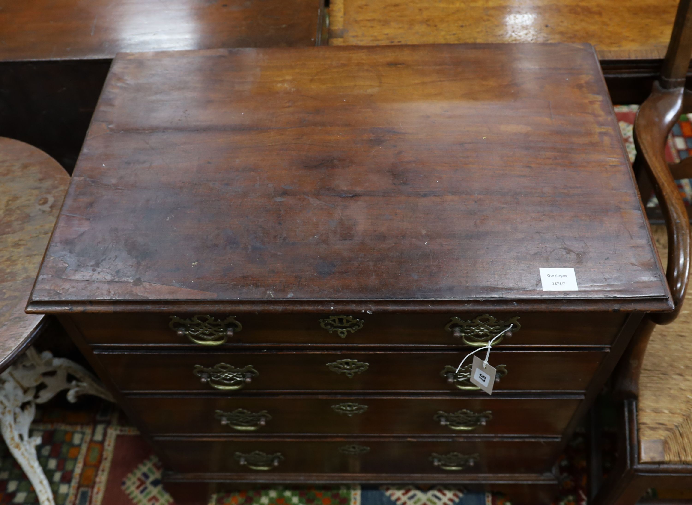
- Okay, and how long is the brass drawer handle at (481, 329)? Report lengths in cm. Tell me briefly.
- Roughly 10 centimetres.
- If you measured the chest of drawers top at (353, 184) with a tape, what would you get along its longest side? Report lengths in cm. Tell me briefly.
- It's about 79 centimetres long.
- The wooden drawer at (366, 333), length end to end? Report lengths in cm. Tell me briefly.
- That's around 75 centimetres.
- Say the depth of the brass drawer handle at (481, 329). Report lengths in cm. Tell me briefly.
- Somewhere near 127 centimetres.
